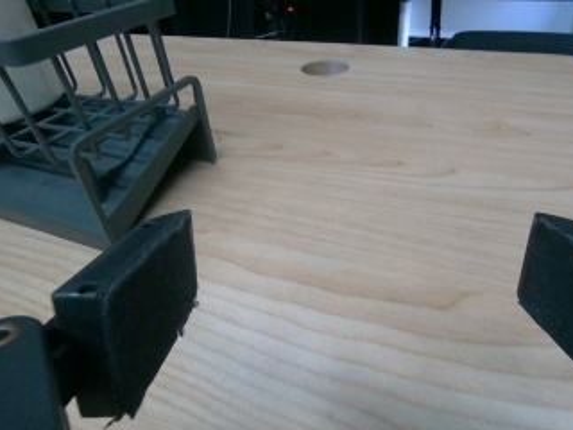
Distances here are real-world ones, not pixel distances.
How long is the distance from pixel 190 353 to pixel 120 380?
0.315ft

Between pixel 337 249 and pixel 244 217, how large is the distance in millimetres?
58

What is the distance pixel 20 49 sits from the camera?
167 mm

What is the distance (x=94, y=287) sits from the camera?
6.4 cm

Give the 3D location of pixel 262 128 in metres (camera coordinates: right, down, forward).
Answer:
(-0.018, -0.067, 0.305)

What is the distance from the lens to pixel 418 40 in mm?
1993

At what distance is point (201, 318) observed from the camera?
0.554 ft

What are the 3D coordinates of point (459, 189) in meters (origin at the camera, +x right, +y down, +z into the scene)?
(0.101, -0.015, 0.219)

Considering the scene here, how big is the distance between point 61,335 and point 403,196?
189 mm

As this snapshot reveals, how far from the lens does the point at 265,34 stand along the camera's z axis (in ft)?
6.303

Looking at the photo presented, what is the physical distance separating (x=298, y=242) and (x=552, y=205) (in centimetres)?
14.0

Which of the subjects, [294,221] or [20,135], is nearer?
[294,221]

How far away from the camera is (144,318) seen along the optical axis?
71mm

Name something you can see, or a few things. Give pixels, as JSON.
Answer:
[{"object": "basket", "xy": [92, 162]}]

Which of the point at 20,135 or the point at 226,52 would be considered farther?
the point at 226,52

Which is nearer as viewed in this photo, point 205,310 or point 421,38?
point 205,310

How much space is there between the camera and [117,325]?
6.4cm

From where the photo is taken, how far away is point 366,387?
137mm
